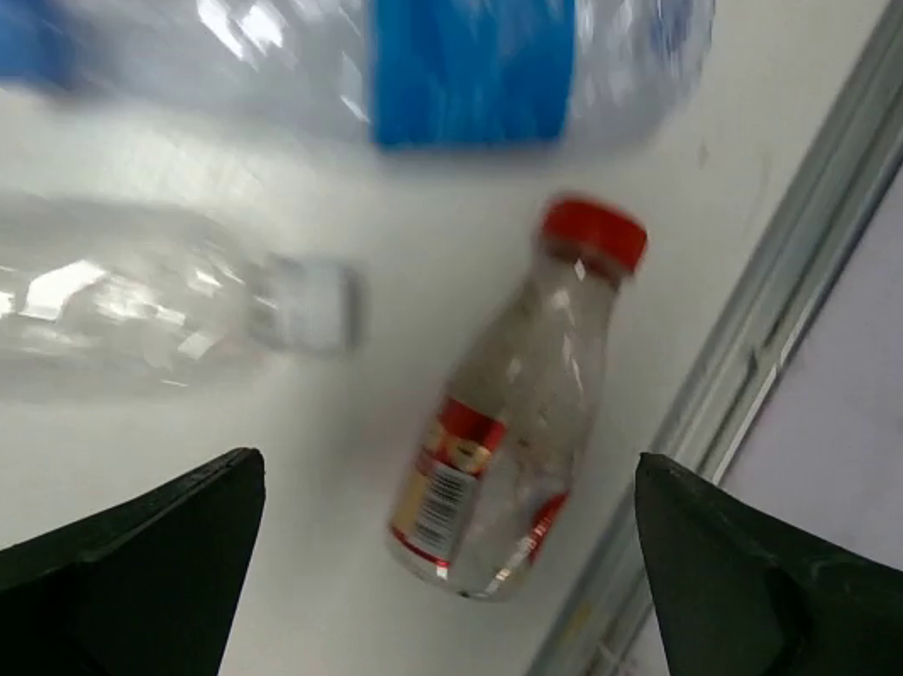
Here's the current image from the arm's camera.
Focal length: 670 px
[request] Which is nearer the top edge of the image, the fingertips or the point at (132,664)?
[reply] the fingertips
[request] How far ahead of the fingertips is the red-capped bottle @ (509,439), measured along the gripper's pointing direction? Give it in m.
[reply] about 0.056 meters
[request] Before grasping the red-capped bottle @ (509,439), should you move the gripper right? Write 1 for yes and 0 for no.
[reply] 1
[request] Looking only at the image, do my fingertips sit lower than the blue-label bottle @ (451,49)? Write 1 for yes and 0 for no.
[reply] 1
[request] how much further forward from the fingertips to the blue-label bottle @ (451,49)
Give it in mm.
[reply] about 129 millimeters
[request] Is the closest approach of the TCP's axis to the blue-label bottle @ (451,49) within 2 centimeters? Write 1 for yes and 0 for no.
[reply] 0
